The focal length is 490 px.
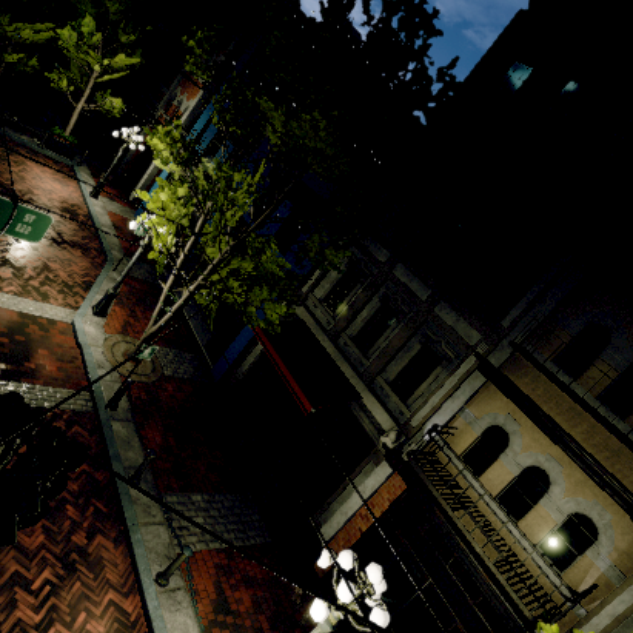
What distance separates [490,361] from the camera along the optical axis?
11.0m

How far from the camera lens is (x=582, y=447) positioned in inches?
383

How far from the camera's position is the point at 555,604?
9.69 m

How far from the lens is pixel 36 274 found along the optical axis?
13.7 meters

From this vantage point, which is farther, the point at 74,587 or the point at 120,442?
the point at 120,442

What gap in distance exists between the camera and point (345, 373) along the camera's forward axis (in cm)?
1284

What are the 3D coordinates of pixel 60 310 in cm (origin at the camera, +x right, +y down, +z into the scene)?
(-708, -22, 1327)

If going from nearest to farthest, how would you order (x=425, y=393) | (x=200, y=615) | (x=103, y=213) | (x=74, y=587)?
(x=74, y=587)
(x=200, y=615)
(x=425, y=393)
(x=103, y=213)

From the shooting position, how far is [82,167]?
2226cm

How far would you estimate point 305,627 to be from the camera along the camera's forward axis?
1090 centimetres

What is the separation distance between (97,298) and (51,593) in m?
8.62

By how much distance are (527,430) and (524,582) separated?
2583 millimetres

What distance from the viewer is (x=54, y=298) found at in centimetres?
1352

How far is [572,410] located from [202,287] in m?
8.54

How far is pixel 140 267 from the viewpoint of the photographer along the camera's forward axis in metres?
18.2

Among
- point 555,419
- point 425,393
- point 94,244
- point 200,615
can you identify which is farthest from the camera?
point 94,244

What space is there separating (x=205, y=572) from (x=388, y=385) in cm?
555

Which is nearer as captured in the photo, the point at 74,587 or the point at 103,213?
the point at 74,587

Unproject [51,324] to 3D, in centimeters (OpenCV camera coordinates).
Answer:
(-694, 15, 1259)

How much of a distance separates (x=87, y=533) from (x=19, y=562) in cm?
126

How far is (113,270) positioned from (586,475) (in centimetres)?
1442

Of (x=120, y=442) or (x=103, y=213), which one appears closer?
(x=120, y=442)

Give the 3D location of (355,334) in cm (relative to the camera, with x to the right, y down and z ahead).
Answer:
(98, 40, 1338)
